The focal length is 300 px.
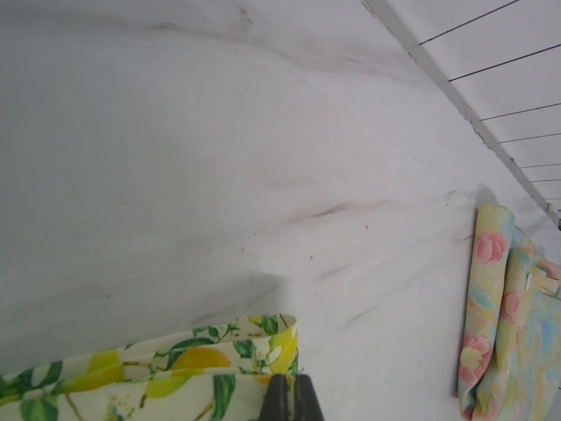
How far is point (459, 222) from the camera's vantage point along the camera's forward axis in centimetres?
27.4

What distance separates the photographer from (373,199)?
0.664 ft

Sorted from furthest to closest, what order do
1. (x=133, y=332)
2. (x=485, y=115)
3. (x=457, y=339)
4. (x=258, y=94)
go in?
(x=485, y=115) > (x=457, y=339) > (x=258, y=94) > (x=133, y=332)

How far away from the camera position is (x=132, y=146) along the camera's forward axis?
12.0cm

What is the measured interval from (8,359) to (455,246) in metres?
0.302

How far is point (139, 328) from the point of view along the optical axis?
0.123 meters

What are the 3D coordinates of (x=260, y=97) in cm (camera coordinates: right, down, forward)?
(-0.9, -5.2, 15.1)

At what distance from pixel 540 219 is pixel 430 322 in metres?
0.310

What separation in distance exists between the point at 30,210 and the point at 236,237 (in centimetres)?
7.7

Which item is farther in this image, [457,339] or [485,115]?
[485,115]

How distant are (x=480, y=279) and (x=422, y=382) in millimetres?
105

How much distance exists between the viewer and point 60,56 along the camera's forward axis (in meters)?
0.106

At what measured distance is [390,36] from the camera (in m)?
0.210

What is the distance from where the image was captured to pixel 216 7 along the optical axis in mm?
137

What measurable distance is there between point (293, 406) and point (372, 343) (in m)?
0.139

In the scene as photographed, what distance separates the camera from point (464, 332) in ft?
0.939

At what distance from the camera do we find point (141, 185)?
0.122m

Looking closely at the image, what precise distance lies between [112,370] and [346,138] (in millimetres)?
159

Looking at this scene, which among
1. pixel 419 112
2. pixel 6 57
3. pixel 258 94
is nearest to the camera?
pixel 6 57

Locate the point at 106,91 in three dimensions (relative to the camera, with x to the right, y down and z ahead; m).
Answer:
(-0.065, -0.041, 0.114)

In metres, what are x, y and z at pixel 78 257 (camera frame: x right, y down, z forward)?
(-0.073, 0.016, 0.110)

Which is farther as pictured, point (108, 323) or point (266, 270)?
point (266, 270)

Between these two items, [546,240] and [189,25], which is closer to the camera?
[189,25]
